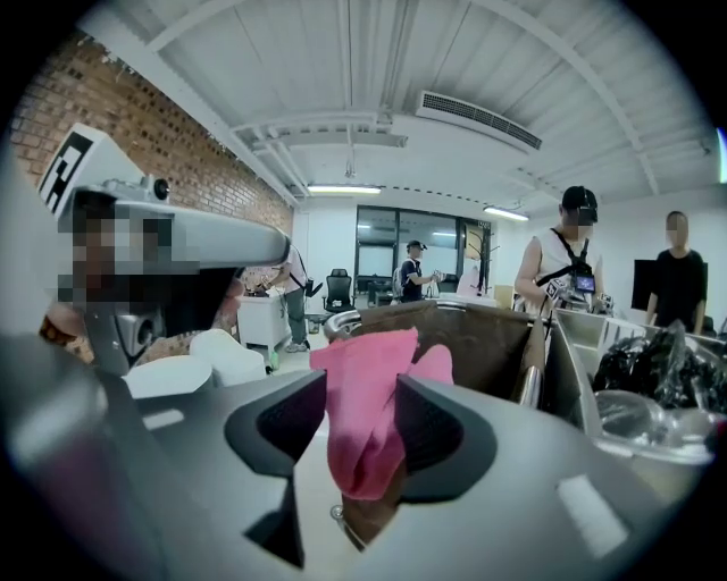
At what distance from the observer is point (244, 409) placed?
1.81 inches

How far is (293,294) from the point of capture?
2.32m

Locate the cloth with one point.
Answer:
[365,397]
